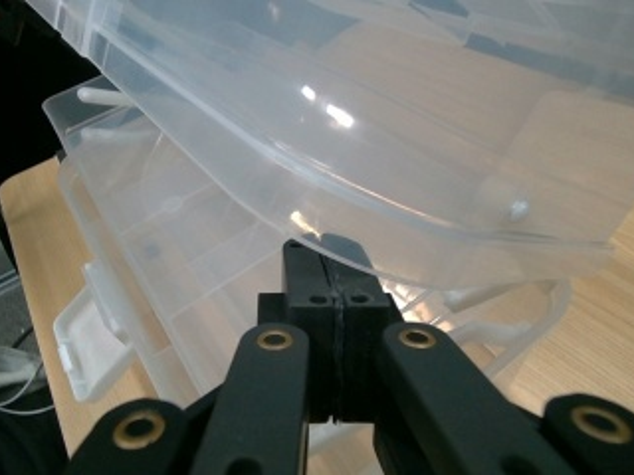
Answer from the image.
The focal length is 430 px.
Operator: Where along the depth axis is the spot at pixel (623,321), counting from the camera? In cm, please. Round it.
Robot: 30 centimetres
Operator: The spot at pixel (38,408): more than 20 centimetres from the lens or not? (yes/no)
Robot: yes
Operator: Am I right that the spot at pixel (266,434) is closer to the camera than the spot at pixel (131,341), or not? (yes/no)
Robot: yes
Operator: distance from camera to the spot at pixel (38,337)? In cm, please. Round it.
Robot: 34 centimetres
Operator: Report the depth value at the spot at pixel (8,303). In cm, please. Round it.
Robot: 119 centimetres
